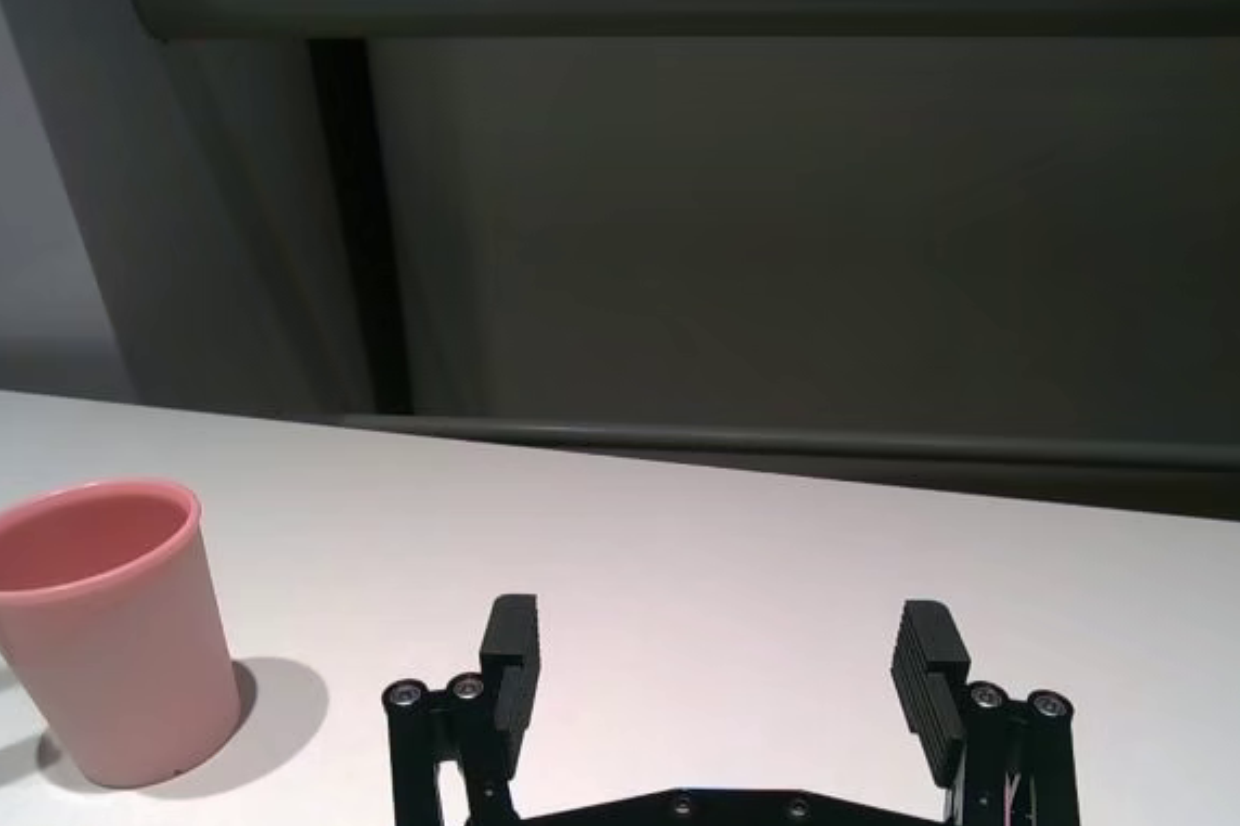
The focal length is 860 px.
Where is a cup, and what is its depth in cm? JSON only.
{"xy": [85, 582], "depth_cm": 23.3}
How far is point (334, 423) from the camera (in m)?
0.794
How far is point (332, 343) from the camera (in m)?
0.928
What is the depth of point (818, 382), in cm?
94.9
